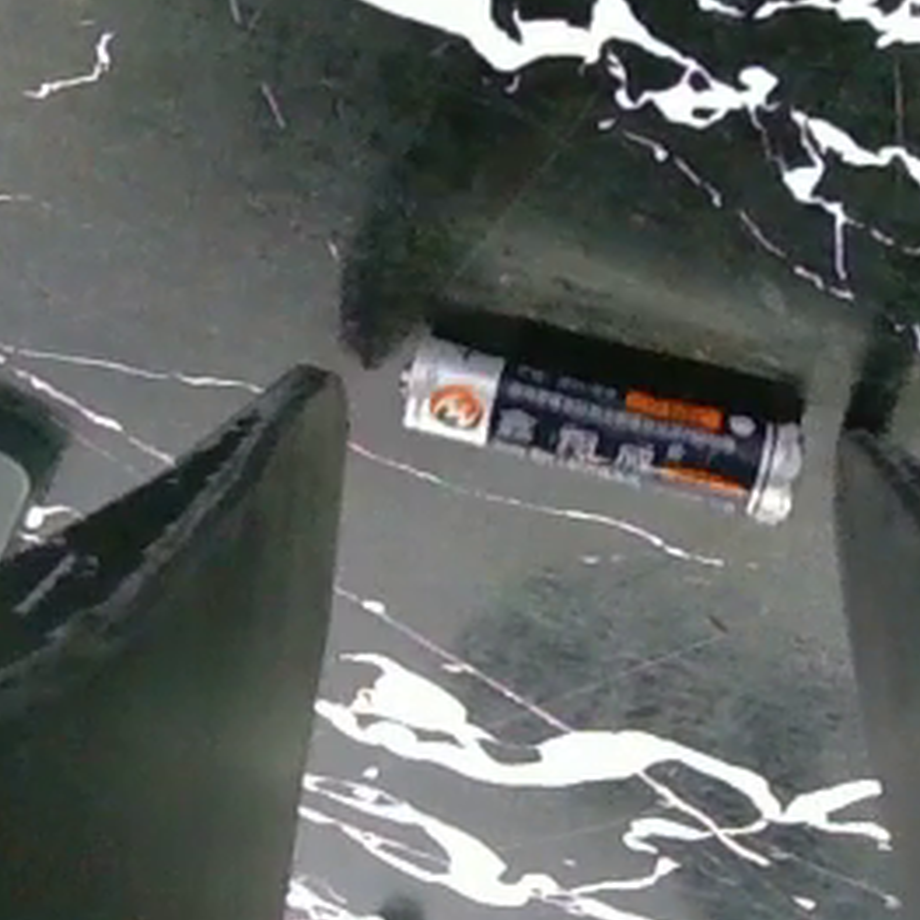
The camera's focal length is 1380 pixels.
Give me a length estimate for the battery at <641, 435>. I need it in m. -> End to end, the battery at <641, 435> spans about 0.043 m.
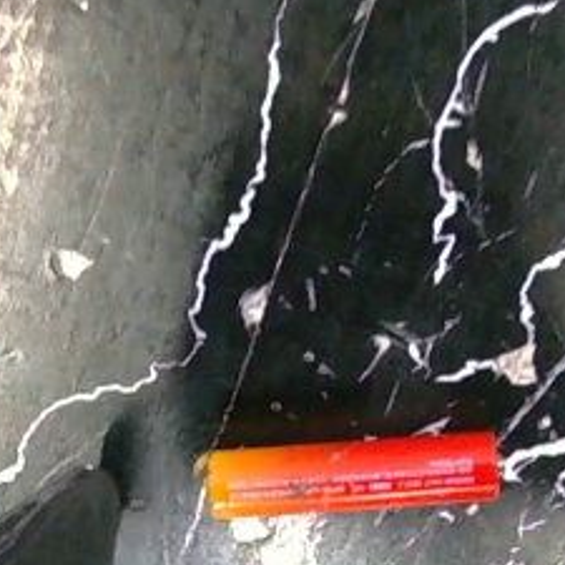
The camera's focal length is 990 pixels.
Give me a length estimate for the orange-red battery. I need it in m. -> End to end, the orange-red battery spans about 0.043 m.
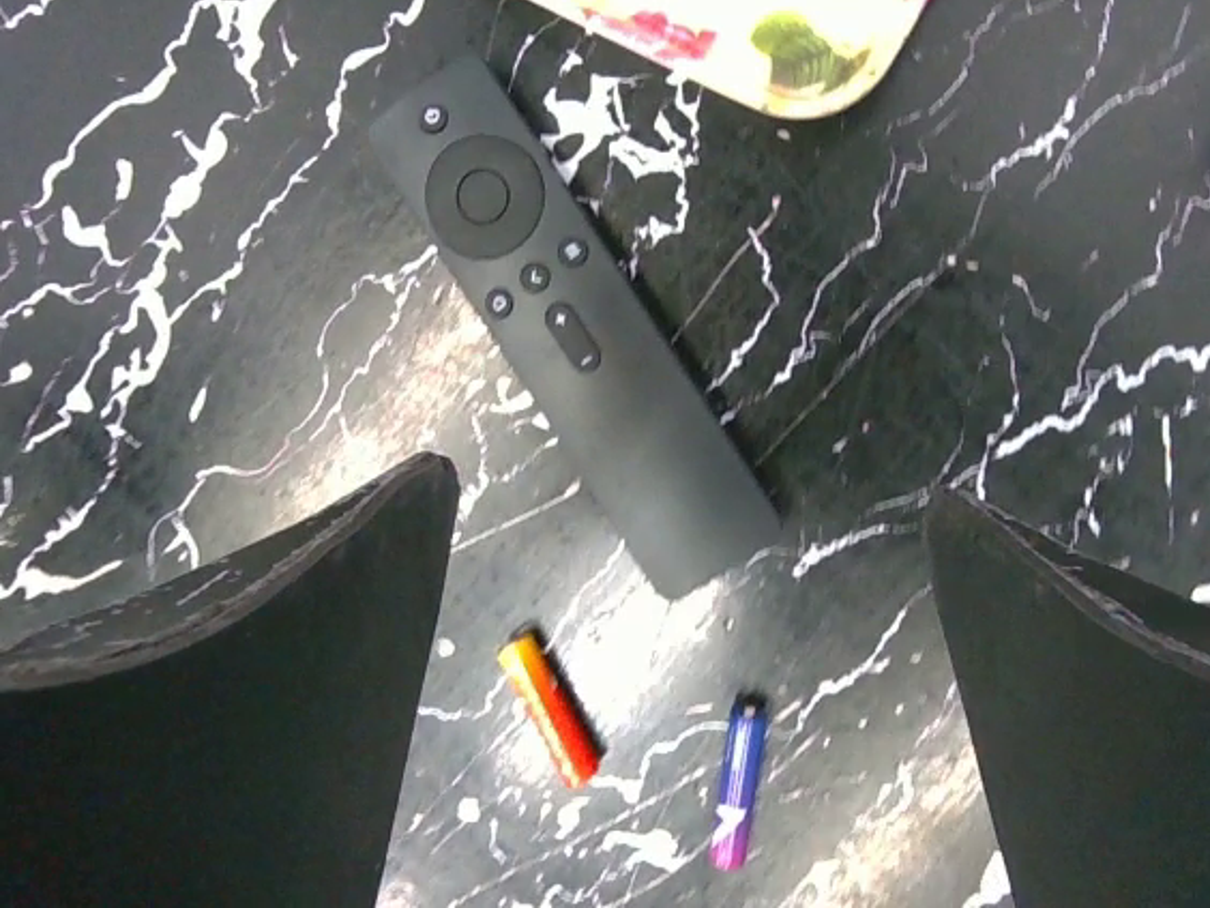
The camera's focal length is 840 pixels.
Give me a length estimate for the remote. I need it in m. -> End to end, the remote spans about 0.149 m.
